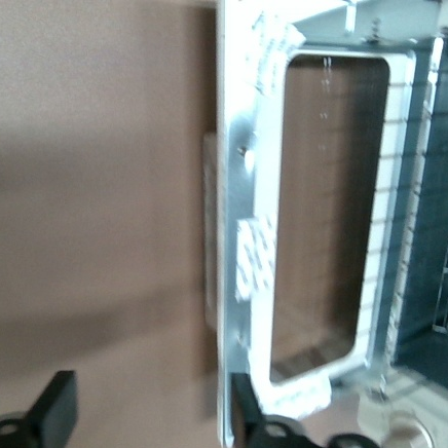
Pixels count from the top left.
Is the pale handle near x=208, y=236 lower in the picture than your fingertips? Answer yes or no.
No.
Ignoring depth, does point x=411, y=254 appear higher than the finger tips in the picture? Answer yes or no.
Yes.
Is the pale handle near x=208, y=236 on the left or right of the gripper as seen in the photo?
Right, judging by the image.
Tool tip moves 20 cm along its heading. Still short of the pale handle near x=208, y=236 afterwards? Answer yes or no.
No.
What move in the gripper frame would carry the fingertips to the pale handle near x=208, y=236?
Move the gripper 2.5 cm to the right, 4.5 cm up and 12.0 cm forward.
